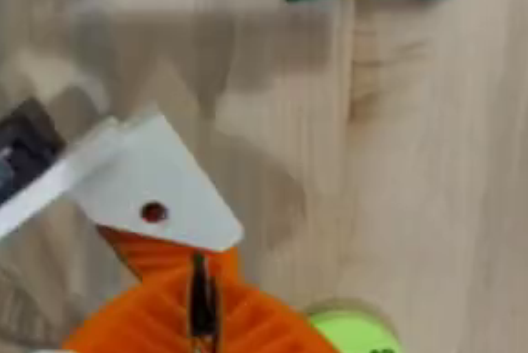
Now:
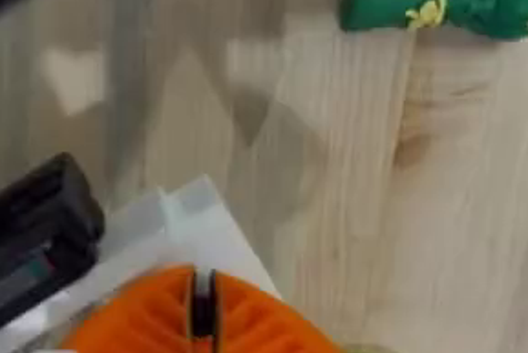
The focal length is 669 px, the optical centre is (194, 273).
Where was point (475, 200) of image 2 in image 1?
[429, 150]
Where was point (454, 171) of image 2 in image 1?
[405, 124]
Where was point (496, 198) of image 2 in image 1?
[448, 147]
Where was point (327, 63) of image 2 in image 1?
[276, 32]
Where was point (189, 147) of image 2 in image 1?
hidden
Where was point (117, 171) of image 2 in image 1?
hidden
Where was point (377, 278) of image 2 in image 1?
[345, 233]
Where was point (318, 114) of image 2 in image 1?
[273, 80]
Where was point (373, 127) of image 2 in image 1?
[325, 88]
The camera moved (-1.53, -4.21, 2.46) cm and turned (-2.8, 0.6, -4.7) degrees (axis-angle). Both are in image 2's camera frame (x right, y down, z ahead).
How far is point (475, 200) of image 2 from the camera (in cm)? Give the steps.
In image 1: (429, 150)
Lens distortion: small
With the camera's turn undone = (429, 150) rotated by (2.8, -0.6, 4.7) degrees = (434, 136)
Parallax in y = 136 - 200 = -64 px
Pixels from centre = 136 - 273 = -137 px
Depth = (focal length · move down - pixels from centre · move ahead) / parallax = (669 · (-4.21) - (-137) · 2.46) / (-64) = (-2816.49 - (-337.02)) / (-64) = -2479.47 / (-64) = 38.7 cm
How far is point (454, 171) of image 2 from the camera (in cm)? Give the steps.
In image 1: (405, 124)
Lens distortion: small
With the camera's turn undone = (405, 124) rotated by (2.8, -0.6, 4.7) degrees = (413, 108)
Parallax in y = 108 - 171 = -63 px
Pixels from centre = 108 - 273 = -165 px
Depth = (focal length · move down - pixels from centre · move ahead) / parallax = (669 · (-4.21) - (-165) · 2.46) / (-63) = (-2816.49 - (-405.9)) / (-63) = -2410.59 / (-63) = 38.3 cm
